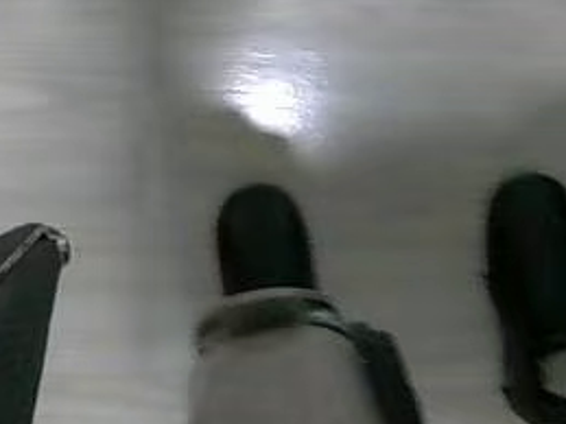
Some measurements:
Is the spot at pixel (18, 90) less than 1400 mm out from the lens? yes
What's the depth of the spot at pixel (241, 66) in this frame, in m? 0.662 m
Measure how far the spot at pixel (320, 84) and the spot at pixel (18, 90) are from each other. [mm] 228 mm
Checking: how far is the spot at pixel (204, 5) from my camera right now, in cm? 65.1 cm
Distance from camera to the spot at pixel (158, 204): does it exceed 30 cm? yes
